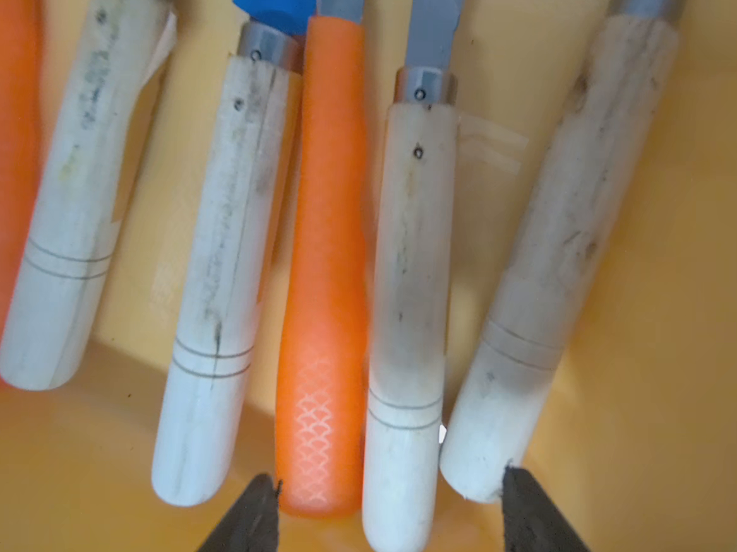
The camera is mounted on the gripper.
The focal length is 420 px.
The Euclidean distance from point (x=235, y=399) to the sickle handles located at (x=410, y=282) measures 0.07 metres.
The sickle handles located at (x=410, y=282) lies at roughly 0.12 metres from the camera.
distance from point (x=505, y=385) to point (x=588, y=76) is roughly 0.08 metres
